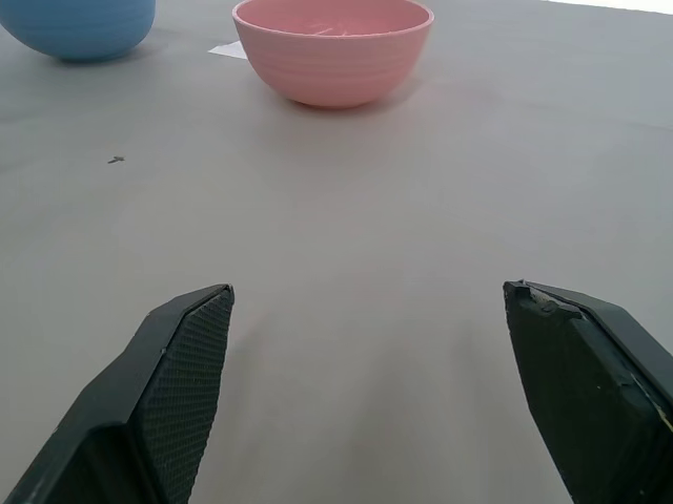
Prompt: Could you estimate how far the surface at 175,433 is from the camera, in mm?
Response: 67 mm

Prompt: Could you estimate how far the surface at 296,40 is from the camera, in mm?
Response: 216 mm

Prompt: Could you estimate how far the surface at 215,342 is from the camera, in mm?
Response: 90 mm

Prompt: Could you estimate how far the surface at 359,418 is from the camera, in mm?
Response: 113 mm

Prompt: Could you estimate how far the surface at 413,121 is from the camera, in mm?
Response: 270 mm

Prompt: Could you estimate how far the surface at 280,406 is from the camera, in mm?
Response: 112 mm

